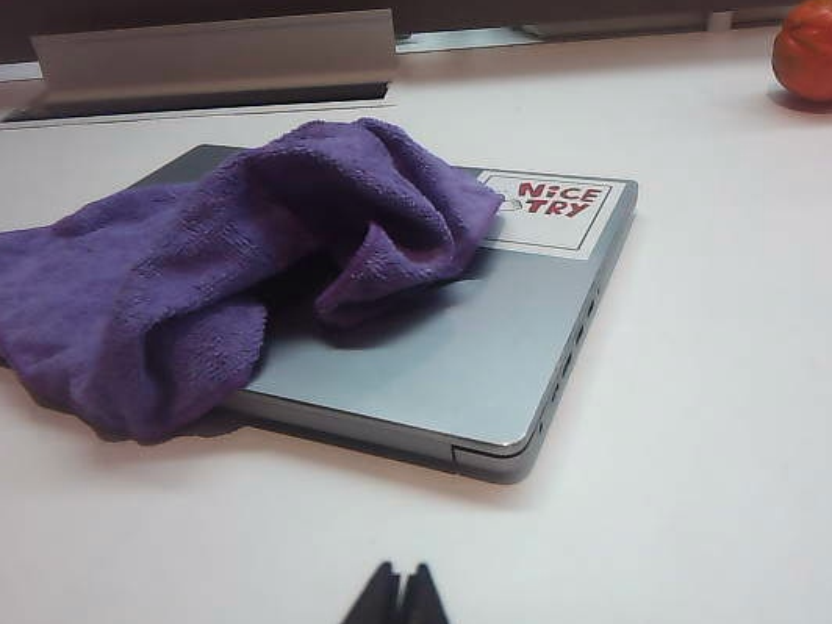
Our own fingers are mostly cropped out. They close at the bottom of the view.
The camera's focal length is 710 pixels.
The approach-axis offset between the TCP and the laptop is 16.9 cm.
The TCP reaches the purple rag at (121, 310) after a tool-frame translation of 13.0 cm left, 6.0 cm down and 17.1 cm forward.
